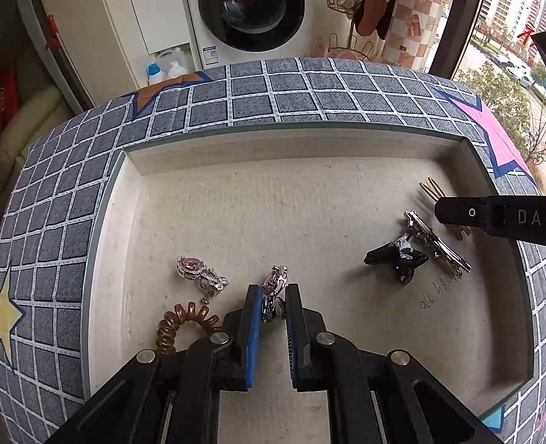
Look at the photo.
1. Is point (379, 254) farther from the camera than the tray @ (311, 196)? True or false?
False
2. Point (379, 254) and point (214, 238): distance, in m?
0.103 meters
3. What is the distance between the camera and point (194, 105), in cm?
22.4 centimeters
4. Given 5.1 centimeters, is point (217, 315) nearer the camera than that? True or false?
False
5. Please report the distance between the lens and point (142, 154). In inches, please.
6.3 inches
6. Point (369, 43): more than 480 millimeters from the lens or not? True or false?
True
